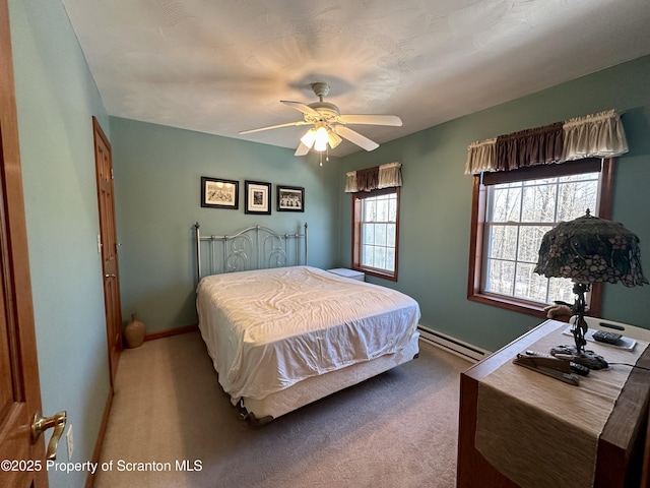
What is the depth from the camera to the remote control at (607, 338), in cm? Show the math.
Edge pixels: (592, 335), (622, 341)
Actual span parallel to the image plane ~ 16.5 cm
Span in pixels = sqrt((622 - 592)**2 + (341 - 335)**2) = 31 px
Focal length ~ 260 px
Depth = focal length * actual span / span in pixels = 260 * 16.5 / 31 = 138.4 cm
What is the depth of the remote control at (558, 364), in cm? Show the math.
Edge pixels: (518, 356), (588, 373)
Actual span parallel to the image plane ~ 31.2 cm
Span in pixels = sqrt((588 - 518)**2 + (373 - 356)**2) = 72 px
Depth = focal length * actual span / span in pixels = 260 * 31.2 / 72 = 112.7 cm
